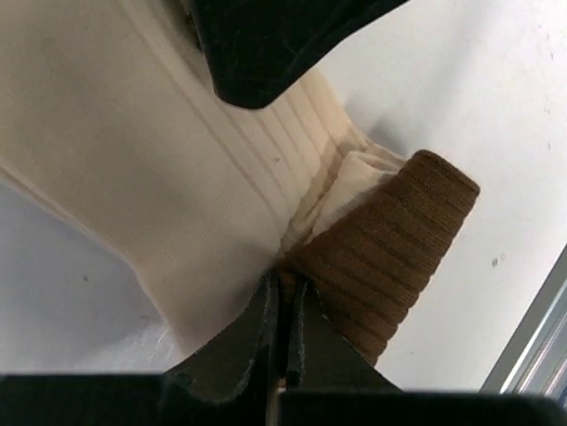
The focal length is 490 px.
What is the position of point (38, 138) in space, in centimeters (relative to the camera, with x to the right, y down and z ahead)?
(-5.7, -1.7, 11.7)

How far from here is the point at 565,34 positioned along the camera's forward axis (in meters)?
0.189

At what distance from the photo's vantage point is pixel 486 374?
0.240 metres

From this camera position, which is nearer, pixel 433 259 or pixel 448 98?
pixel 433 259

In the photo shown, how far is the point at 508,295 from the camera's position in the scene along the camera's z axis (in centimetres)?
22.8

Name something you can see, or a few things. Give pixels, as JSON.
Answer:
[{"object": "ribbed brown band", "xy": [394, 247]}]

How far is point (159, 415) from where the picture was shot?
0.114 ft

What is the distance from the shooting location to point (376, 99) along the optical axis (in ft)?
0.517

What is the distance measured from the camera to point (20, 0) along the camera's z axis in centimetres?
10.8

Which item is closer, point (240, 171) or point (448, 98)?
point (240, 171)

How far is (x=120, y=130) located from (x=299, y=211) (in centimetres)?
5.4

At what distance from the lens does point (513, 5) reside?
0.172m

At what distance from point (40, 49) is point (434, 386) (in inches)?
8.02

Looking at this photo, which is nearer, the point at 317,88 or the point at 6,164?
the point at 6,164

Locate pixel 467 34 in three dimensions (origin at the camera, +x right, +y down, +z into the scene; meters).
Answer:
(0.063, -0.061, 0.166)

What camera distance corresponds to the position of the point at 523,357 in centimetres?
25.0

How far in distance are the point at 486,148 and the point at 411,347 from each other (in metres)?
0.088

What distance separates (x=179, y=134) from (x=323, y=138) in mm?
42
